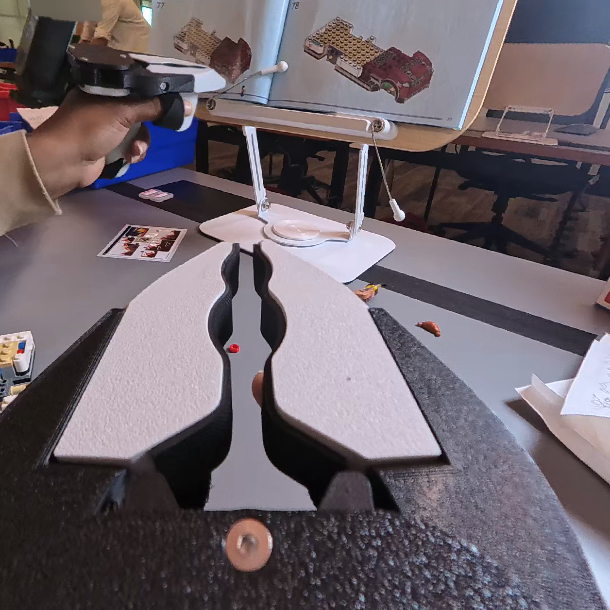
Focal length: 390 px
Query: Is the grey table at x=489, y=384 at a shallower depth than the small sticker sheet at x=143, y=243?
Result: yes
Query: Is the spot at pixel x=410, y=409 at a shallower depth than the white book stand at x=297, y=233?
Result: yes
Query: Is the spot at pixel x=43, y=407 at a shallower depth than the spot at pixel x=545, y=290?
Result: yes
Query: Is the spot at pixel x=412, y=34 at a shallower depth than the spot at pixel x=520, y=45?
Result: yes
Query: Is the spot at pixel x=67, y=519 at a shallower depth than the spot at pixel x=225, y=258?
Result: yes
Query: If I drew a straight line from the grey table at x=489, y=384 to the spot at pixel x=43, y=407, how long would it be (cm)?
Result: 31.7
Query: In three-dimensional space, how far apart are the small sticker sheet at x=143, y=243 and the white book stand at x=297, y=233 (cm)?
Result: 19.5
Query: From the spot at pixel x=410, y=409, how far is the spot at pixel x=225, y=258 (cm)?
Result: 6.4
